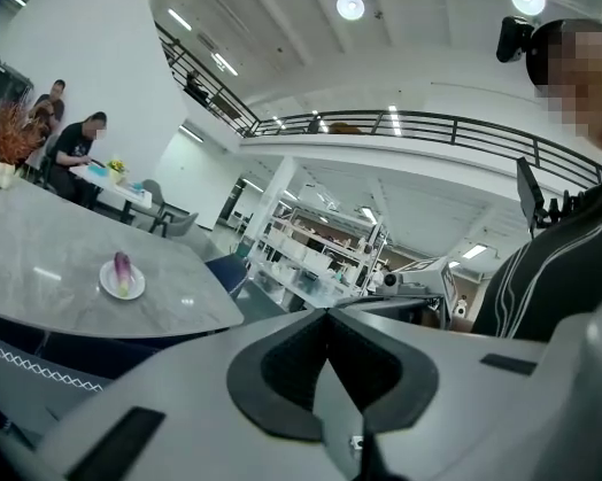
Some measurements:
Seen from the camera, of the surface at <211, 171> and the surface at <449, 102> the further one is the surface at <211, 171>.
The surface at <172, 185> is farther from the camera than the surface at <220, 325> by 4.2 meters.
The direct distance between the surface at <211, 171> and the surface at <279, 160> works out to 3.0 meters.
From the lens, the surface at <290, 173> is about 3.4 meters away.
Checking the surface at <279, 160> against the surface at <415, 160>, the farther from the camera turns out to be the surface at <279, 160>.
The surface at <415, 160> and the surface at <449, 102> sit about 1.7 meters from each other.
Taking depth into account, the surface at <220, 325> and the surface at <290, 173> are 3.3 meters apart.
